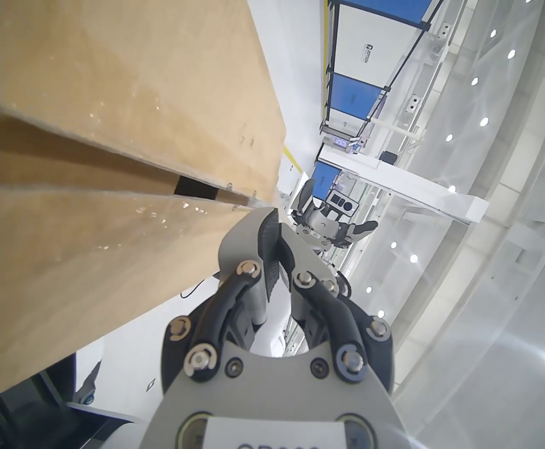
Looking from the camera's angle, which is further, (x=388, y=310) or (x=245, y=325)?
(x=388, y=310)

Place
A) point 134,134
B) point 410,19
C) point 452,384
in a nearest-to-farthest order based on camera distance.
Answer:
point 134,134 → point 410,19 → point 452,384

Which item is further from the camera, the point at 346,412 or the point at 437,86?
the point at 437,86

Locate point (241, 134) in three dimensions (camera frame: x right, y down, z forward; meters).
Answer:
(-0.030, -0.077, 0.172)

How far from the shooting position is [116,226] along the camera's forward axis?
0.09 meters

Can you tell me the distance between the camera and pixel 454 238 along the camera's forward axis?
4.56m

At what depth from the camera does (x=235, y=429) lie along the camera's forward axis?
0.151 feet

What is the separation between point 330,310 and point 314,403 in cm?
2.9

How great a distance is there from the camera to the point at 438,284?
4.53m

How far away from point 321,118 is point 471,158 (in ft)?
11.86

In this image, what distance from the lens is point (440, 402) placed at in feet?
13.14

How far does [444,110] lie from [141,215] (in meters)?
7.01

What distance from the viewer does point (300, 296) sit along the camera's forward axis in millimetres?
85

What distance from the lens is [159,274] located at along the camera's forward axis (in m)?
0.14

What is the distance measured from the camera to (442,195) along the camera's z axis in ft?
15.48

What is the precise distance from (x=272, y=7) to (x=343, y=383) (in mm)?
2041

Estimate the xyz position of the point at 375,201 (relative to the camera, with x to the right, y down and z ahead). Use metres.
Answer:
(3.050, -0.731, 6.276)

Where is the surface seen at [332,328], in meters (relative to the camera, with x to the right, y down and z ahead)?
(0.019, 0.035, 0.068)

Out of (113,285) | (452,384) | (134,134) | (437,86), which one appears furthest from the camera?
(437,86)

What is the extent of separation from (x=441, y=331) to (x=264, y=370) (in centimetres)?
644.5

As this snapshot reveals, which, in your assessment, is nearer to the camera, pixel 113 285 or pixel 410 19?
pixel 113 285

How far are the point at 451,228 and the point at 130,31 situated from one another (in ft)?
20.60

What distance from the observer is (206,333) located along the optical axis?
0.07 m
